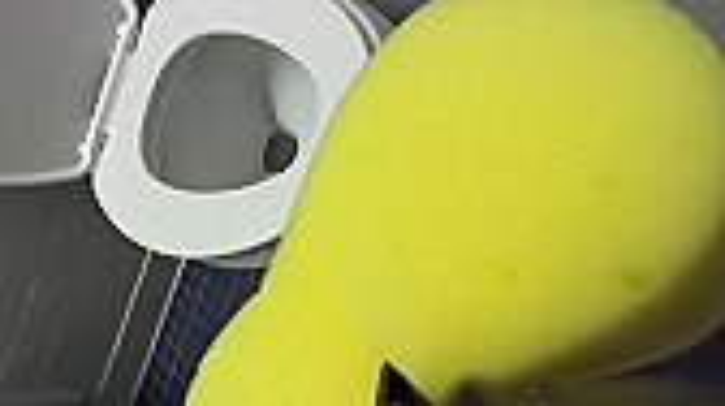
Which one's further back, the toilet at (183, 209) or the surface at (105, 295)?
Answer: The surface at (105, 295).
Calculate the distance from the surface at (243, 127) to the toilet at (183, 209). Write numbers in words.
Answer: Twenty-four centimetres.
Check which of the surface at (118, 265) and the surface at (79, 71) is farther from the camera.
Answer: The surface at (118, 265).
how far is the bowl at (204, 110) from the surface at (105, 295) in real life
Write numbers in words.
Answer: Sixty-five centimetres.
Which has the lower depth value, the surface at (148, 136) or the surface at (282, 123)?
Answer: The surface at (148, 136).
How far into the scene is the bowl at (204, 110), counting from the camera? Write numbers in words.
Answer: Sixty-two centimetres.
